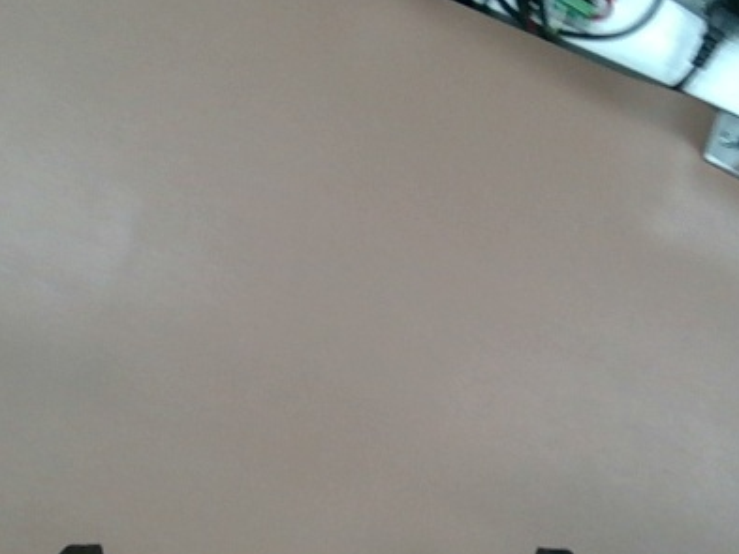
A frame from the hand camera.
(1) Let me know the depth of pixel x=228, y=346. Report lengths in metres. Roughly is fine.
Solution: 0.52 metres.
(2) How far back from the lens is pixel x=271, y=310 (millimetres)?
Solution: 522 millimetres.
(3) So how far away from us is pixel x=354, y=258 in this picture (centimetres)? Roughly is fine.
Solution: 53 centimetres.
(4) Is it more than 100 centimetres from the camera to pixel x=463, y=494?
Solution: No.
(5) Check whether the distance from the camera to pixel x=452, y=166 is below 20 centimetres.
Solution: No.
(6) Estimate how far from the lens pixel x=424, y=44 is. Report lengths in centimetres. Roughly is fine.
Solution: 55 centimetres.
